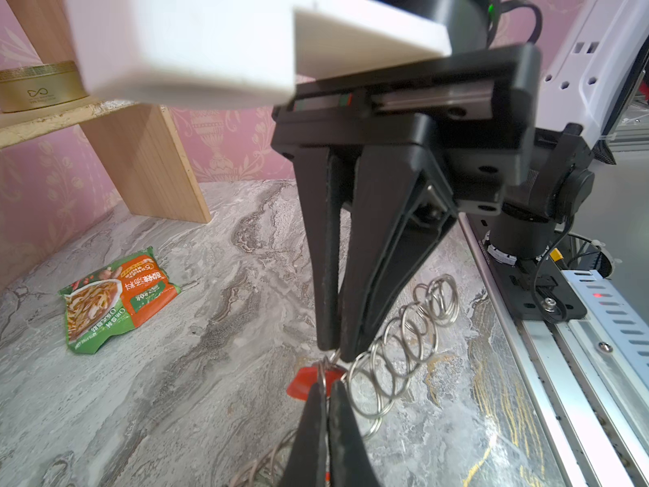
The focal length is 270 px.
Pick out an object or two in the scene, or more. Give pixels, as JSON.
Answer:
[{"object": "keyring", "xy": [406, 337]}]

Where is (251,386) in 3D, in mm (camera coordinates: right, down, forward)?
(-71, 129, 269)

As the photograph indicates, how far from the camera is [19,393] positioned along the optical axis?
29.4 cm

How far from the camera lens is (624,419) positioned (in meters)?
0.212

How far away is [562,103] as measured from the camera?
249 mm

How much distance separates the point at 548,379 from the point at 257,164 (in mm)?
646

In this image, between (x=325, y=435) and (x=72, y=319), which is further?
(x=72, y=319)

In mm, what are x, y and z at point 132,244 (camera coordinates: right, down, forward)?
(-338, 1, 487)

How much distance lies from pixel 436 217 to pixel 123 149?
54.5 cm

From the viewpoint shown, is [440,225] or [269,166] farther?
[269,166]

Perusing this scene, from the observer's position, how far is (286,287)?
363mm

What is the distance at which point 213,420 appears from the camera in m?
0.250

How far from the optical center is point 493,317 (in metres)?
0.294

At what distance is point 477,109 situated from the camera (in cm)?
8.1

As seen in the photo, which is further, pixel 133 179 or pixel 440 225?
pixel 133 179

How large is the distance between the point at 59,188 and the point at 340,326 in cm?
68.5

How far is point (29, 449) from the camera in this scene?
251 millimetres

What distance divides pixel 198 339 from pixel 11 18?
24.19 inches
